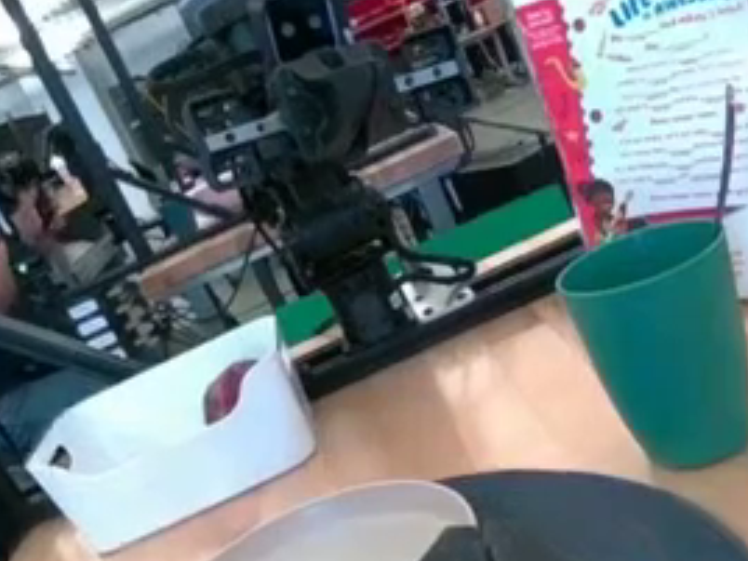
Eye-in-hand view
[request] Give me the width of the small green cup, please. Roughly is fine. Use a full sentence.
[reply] The width across the small green cup works out to 69 millimetres.
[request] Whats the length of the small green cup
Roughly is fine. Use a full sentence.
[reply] The estimate for the length of the small green cup is 117 millimetres.
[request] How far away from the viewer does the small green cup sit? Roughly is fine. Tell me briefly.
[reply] The small green cup sits 393 millimetres from the camera.
